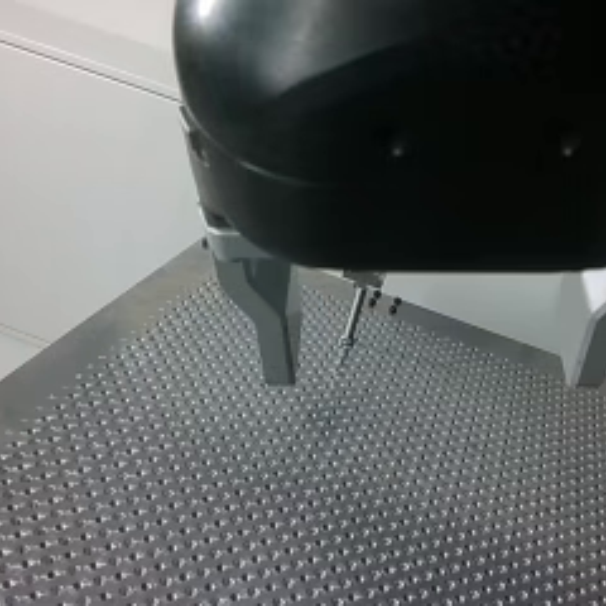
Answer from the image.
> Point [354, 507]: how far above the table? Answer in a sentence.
Its height is 0 mm.
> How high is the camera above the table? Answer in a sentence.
It's 454 mm up.
